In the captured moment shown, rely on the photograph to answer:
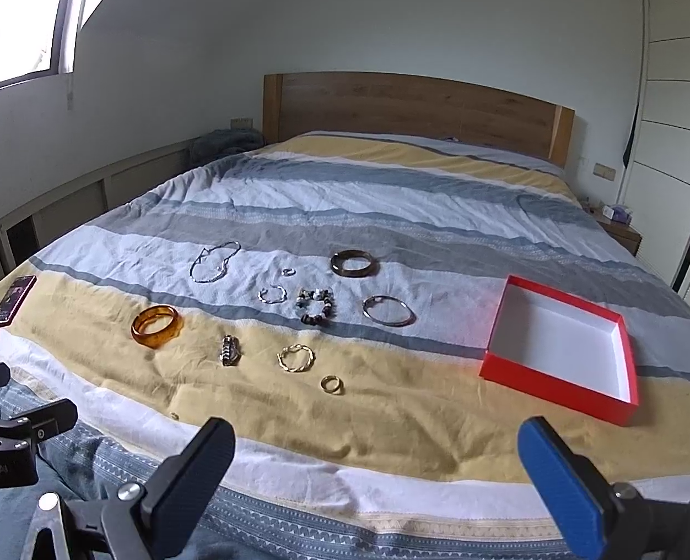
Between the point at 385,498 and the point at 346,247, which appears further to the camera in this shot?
the point at 346,247

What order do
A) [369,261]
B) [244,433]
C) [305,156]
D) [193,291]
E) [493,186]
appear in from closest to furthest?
[244,433]
[193,291]
[369,261]
[493,186]
[305,156]

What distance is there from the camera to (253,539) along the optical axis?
0.603ft

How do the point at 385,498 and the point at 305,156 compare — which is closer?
the point at 385,498

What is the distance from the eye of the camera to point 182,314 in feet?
1.473

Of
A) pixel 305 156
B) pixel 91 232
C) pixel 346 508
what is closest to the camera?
pixel 346 508

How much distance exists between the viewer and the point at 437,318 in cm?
45.8

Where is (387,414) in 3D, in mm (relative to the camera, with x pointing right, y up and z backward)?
(40, -128, -304)

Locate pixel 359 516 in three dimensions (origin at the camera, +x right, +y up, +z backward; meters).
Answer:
(0.007, -0.181, -0.215)

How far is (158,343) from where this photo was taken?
392mm

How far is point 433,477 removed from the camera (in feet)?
0.830

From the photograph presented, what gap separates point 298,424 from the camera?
295 mm

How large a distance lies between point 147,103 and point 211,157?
1.837 ft

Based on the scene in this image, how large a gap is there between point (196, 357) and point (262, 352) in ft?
0.268

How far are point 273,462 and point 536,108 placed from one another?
210.9cm

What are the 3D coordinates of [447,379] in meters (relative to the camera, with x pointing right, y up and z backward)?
(0.115, -0.112, -0.358)

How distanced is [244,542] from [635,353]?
1.865 ft

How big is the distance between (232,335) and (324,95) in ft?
6.070

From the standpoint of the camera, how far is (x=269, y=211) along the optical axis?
84.3cm

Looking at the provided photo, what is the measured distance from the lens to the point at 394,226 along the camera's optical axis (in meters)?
0.755

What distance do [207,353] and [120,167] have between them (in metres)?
1.629

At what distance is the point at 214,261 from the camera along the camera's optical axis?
593 millimetres

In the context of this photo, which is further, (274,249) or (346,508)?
(274,249)
